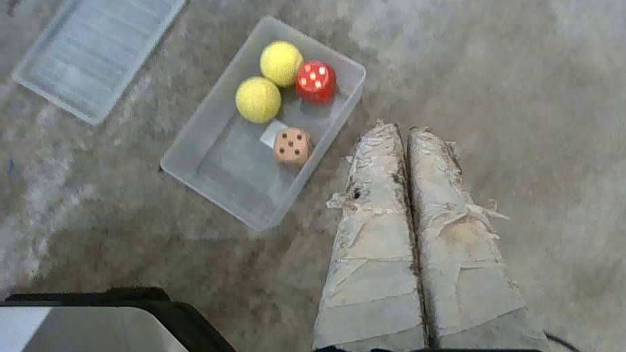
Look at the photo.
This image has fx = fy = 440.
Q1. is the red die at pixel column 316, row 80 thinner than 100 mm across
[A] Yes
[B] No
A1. A

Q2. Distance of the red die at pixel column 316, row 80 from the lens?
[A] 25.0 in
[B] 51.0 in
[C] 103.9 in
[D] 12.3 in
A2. A

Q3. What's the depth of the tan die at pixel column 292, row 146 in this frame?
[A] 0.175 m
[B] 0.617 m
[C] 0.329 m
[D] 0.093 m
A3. B

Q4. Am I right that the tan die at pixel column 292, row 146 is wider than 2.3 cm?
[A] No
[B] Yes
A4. B

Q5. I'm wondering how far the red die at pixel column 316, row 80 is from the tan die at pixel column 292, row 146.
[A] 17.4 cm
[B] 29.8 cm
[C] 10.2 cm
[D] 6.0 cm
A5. C

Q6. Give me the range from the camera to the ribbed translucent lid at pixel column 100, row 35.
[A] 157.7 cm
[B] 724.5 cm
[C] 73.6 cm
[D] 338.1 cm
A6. C

